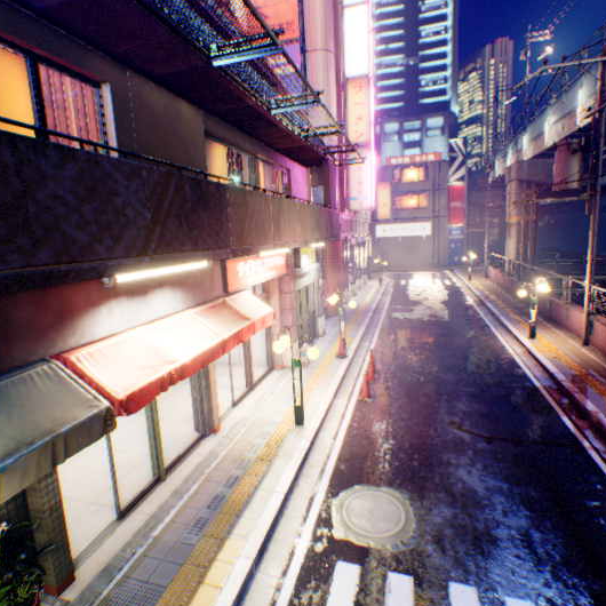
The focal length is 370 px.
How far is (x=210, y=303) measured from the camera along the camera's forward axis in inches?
299

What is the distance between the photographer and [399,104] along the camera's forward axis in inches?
2548

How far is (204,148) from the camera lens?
25.5ft

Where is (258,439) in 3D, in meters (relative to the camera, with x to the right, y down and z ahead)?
(-0.99, 3.07, 8.36)

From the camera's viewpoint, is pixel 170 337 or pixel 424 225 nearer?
pixel 170 337

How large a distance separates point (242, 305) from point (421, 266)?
123 ft

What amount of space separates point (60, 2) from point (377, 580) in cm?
826

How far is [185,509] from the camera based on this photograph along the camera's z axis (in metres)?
6.34

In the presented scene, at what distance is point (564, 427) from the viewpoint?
8.68 meters

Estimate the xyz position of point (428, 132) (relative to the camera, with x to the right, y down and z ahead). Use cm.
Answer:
(2229, -3050, 6430)

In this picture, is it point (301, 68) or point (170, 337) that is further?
point (301, 68)

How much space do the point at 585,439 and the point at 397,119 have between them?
68571mm

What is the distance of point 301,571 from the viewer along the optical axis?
5.34 meters

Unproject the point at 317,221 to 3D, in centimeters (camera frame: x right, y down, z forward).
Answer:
(46, -267, 1182)

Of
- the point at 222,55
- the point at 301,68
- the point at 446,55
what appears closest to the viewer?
the point at 222,55

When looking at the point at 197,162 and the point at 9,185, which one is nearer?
the point at 9,185

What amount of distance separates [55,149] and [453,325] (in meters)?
17.8

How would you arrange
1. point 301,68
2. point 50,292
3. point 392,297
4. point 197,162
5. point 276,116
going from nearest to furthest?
point 50,292
point 197,162
point 276,116
point 301,68
point 392,297

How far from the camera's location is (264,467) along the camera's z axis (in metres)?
7.36

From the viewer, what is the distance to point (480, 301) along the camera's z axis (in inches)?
899

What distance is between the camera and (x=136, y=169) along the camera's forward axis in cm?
406

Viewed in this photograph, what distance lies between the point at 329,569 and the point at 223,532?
170cm

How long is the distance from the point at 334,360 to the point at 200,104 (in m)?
9.05
